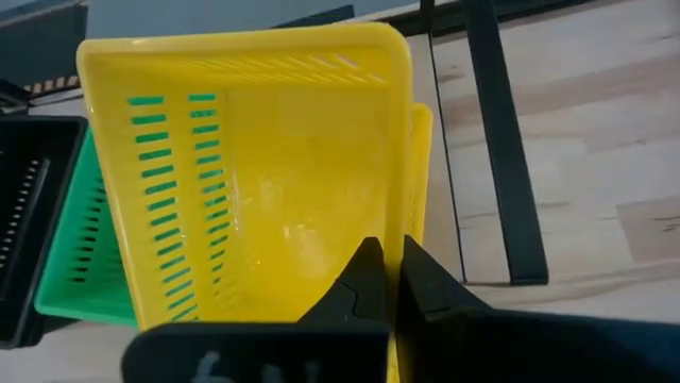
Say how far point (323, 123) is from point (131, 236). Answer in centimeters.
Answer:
approx. 9 centimeters
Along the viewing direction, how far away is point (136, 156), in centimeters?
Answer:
approx. 13 centimeters
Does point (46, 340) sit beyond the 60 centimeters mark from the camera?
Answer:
no
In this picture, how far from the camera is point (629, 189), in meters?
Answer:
approx. 0.26 meters
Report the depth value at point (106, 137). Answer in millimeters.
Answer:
approx. 115 millimeters
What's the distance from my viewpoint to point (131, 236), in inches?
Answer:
approx. 5 inches
